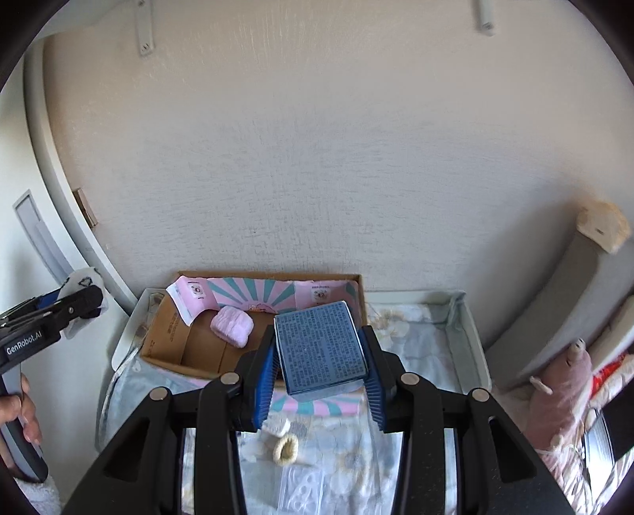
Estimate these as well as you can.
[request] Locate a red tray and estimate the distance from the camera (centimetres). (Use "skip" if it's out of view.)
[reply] skip
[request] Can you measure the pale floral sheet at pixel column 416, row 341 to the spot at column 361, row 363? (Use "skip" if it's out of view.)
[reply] about 33.9 cm
